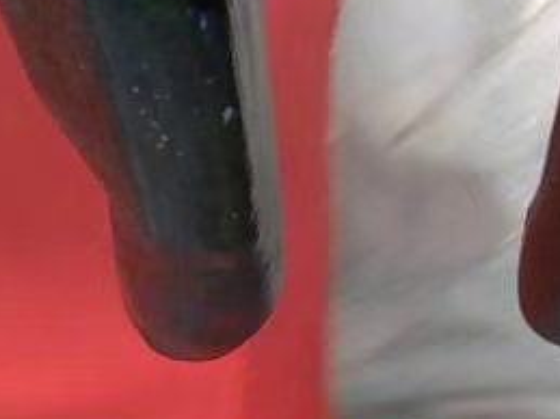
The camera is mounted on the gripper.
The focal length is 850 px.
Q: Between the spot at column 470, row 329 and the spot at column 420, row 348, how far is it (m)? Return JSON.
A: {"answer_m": 0.052}
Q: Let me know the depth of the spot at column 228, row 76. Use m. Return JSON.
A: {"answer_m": 0.060}
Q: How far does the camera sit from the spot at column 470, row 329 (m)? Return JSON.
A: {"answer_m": 0.809}
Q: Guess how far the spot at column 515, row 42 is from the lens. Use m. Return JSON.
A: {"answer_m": 0.702}
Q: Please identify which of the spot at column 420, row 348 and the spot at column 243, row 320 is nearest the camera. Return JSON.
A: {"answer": "spot at column 243, row 320"}
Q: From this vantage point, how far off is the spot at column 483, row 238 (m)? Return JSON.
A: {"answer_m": 0.757}
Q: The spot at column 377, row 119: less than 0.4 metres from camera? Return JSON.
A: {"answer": false}
